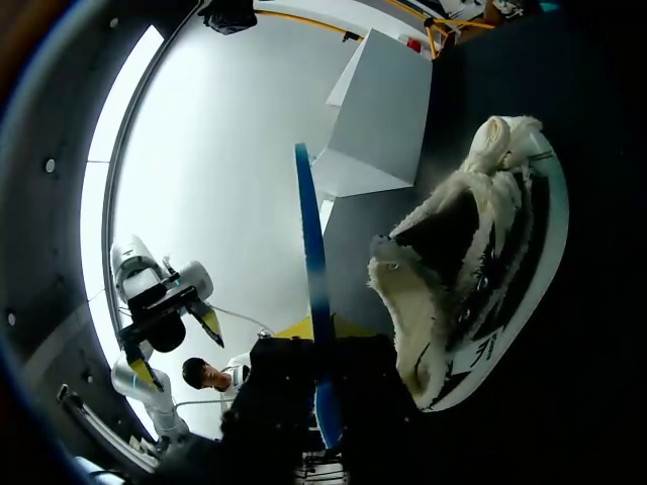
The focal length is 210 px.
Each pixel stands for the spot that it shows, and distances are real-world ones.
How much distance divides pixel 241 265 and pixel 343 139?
144.2 cm

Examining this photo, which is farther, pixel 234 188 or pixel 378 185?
pixel 234 188

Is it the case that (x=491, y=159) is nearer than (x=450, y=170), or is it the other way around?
(x=491, y=159)

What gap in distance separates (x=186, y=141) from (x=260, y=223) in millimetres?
869

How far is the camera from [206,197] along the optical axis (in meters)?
1.335

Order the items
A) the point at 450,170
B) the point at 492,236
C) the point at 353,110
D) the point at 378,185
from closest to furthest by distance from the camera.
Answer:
the point at 492,236
the point at 450,170
the point at 353,110
the point at 378,185

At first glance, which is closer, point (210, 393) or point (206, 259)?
point (206, 259)

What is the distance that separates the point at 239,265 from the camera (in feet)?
4.912

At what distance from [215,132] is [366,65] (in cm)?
139.8

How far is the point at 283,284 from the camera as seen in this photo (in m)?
1.610

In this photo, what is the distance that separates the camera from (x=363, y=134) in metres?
0.261

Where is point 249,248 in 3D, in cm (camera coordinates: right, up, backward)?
(-55.8, -5.2, -148.7)

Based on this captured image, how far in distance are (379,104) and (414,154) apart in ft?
0.302

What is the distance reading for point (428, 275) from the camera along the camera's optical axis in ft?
0.265

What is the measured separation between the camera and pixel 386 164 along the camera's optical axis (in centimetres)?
27.6

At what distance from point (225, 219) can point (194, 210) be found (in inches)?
10.33

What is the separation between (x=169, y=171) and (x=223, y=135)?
50.5 centimetres

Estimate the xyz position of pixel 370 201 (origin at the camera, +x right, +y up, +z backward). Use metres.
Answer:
(0.092, 0.081, -0.425)

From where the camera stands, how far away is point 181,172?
124.5 centimetres

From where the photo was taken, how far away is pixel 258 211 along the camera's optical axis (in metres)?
1.442

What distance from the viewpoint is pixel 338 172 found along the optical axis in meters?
0.353

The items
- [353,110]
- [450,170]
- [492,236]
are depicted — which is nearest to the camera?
[492,236]

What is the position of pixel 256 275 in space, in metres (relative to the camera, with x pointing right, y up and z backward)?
(-0.526, -0.261, -1.544)
